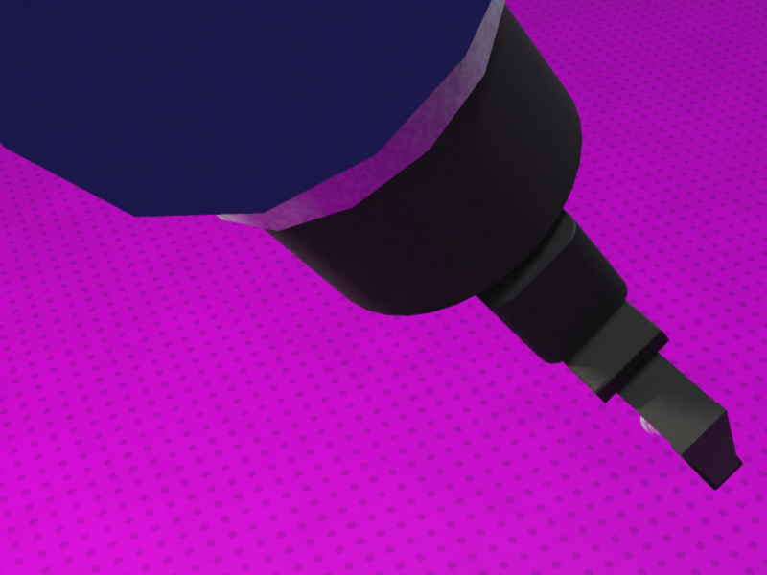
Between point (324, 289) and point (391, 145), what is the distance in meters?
0.763

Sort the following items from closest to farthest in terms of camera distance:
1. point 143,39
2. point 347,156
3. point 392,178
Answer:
point 143,39
point 347,156
point 392,178

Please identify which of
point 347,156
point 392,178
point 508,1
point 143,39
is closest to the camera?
point 143,39

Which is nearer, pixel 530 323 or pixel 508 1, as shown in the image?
pixel 530 323

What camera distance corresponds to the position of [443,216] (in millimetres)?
209

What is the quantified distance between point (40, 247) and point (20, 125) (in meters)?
0.934

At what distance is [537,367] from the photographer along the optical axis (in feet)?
2.819

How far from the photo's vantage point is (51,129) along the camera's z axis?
5.27 inches

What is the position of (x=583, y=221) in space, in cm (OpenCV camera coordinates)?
(18.3, -6.0, 100.6)

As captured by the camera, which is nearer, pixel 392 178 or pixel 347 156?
pixel 347 156

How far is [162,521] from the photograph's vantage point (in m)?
0.761

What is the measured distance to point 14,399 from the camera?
0.865m

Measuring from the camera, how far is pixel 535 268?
22.6 centimetres

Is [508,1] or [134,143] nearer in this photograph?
[134,143]

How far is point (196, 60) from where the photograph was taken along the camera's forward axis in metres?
0.143

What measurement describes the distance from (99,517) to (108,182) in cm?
66.8

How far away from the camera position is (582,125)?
1.137 metres

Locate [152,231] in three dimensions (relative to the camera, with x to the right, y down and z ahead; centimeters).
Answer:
(-21.7, -5.3, 103.3)

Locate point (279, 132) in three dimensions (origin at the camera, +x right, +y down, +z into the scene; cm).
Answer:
(-1.5, -2.2, 15.9)

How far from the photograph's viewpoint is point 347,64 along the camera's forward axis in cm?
16.1

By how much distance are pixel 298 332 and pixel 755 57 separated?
25.78 inches

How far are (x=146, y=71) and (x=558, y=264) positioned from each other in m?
0.112

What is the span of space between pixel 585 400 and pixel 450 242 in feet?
2.090
